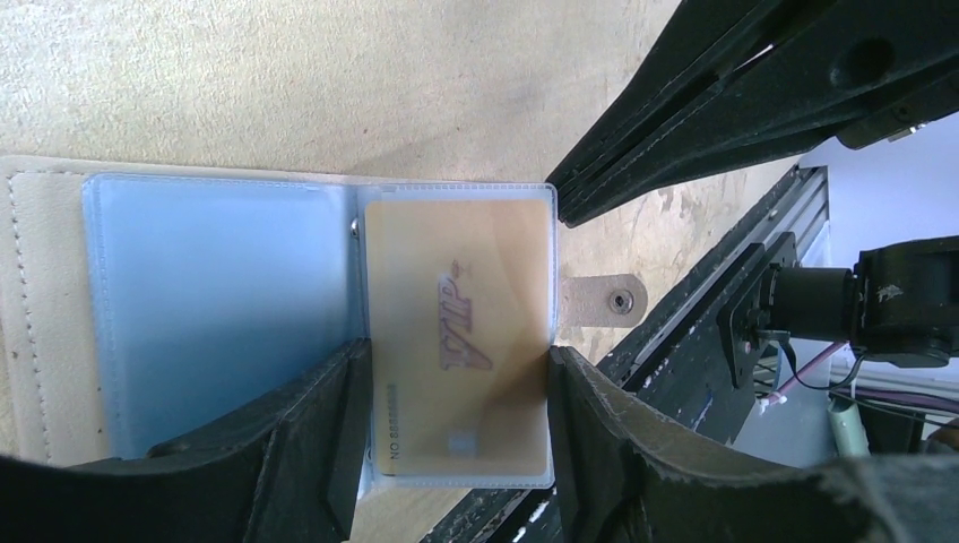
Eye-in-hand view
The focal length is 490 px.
- Which border of the frame, right or left, lies nearest the card holder at 251,270?
- left
- Which thirds line would the card holder at 251,270 have to cross the centre of the frame to reach: left or right?
- right
